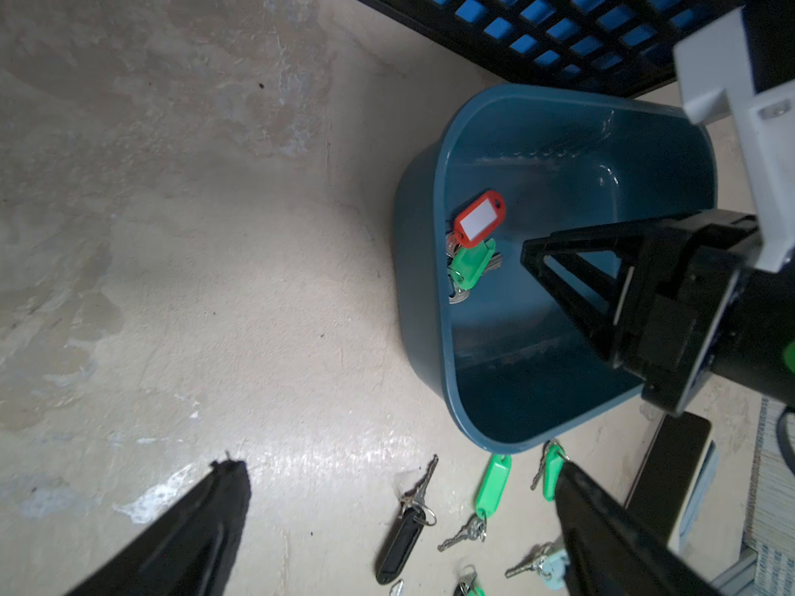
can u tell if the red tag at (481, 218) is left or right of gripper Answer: right
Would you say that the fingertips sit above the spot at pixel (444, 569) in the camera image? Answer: yes
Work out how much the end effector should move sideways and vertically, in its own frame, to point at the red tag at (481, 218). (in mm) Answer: right 51, up 29
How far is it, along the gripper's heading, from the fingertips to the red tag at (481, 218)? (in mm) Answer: 149
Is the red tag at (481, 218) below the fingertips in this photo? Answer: no
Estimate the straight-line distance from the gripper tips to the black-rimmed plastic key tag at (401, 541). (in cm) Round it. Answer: 16
